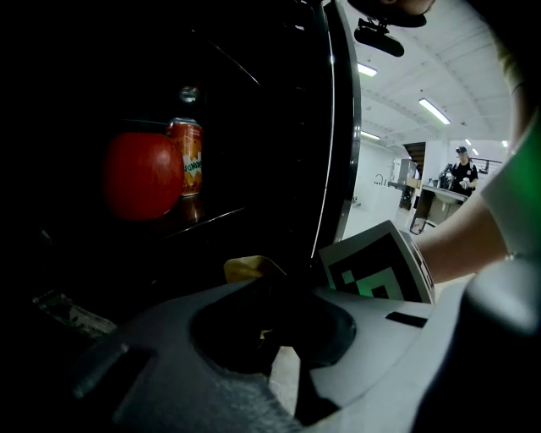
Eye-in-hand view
The range from the camera to pixel [164, 188] is 7 centimeters.
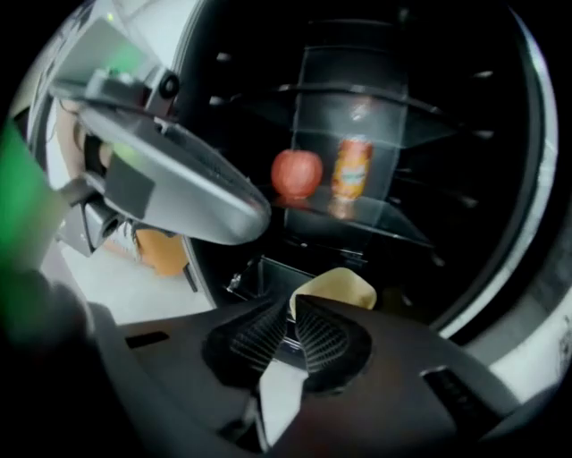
The range from the camera to the red apple near [297, 174] is 17 centimeters.
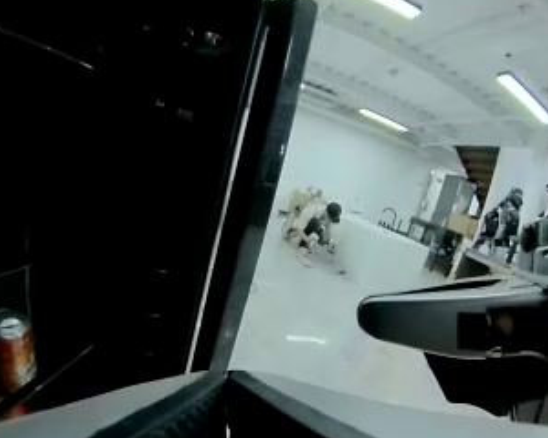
The range from the camera to pixel [426, 157] is 553 centimeters.
